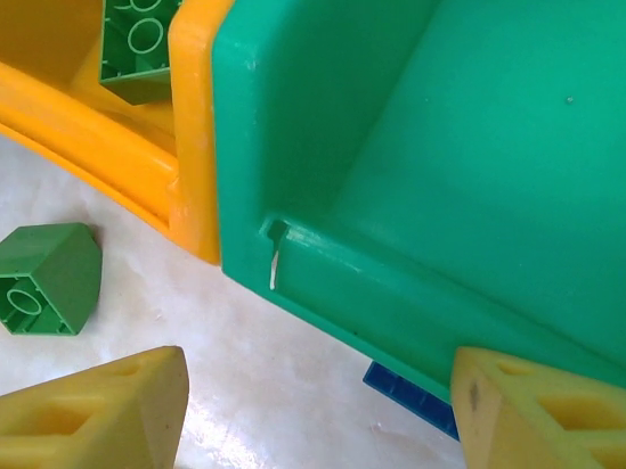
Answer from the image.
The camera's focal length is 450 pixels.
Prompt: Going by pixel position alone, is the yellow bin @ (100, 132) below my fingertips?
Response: No.

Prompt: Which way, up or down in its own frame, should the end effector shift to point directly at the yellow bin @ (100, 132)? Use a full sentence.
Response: For pointing at the yellow bin @ (100, 132), the required vertical shift in the gripper's frame is up.

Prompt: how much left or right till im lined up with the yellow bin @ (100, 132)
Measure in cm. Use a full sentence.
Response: The left-right offset of the yellow bin @ (100, 132) with respect to the end effector is 5.5 cm left.

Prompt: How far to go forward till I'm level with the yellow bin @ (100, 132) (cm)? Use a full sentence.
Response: The gripper's remaining advance to be level with the yellow bin @ (100, 132) is 4.1 cm.

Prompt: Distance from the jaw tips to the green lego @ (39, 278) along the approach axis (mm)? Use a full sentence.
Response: Moving straight along its axis, the tool tip reaches the level of the green lego @ (39, 278) after 55 mm.

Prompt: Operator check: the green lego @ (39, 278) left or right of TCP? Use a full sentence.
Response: With respect to the fingers, the green lego @ (39, 278) is located on the left.

